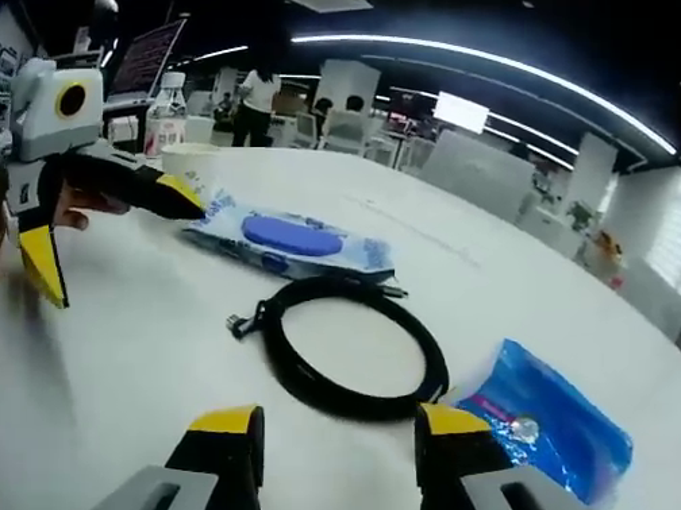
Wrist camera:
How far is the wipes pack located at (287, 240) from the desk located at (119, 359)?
~18.1 centimeters
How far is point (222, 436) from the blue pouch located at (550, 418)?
~16.6 centimeters
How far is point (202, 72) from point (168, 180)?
~588.5 centimeters
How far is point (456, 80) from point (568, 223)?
~303.3 centimeters
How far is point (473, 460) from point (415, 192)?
~76.5 centimeters
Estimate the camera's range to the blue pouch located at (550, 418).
It's roughly 11.1 centimeters from the lens.
